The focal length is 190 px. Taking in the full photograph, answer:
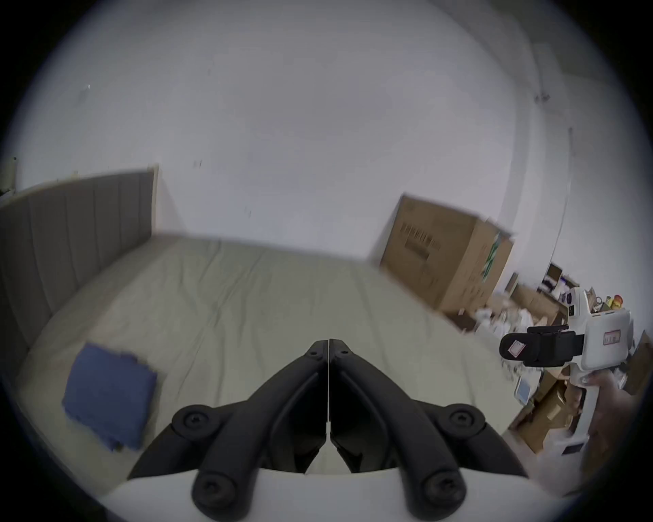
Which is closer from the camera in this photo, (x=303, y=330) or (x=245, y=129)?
(x=303, y=330)

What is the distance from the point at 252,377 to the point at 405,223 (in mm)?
1159

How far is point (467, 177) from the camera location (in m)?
1.259

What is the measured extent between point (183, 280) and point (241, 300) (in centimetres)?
24.2

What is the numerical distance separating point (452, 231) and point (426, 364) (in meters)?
0.637

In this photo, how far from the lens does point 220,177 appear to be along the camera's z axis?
874 millimetres

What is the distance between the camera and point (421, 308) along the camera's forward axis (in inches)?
33.62

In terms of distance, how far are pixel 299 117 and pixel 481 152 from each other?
1.584m

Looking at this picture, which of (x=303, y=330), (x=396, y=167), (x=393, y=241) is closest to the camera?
(x=303, y=330)

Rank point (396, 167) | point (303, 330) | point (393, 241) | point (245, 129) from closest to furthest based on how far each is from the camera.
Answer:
point (303, 330)
point (245, 129)
point (396, 167)
point (393, 241)

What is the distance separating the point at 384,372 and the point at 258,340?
339 mm

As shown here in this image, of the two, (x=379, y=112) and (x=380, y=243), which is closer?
(x=379, y=112)

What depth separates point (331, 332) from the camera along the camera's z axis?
55.1cm

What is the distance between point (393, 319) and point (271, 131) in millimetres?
1076

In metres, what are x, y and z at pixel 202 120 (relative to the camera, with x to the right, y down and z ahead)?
(-0.660, -0.753, 0.707)

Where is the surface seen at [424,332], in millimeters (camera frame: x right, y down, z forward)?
(382, 277, 663)

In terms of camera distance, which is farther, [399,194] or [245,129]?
[399,194]

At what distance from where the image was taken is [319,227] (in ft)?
3.734

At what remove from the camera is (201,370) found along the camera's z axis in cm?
30.7

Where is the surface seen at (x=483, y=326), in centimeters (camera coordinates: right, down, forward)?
(75.1, 31.2, 69.7)

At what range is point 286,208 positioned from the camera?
1.043m

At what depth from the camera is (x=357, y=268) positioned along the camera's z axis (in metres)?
1.146

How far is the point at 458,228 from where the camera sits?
77.1cm
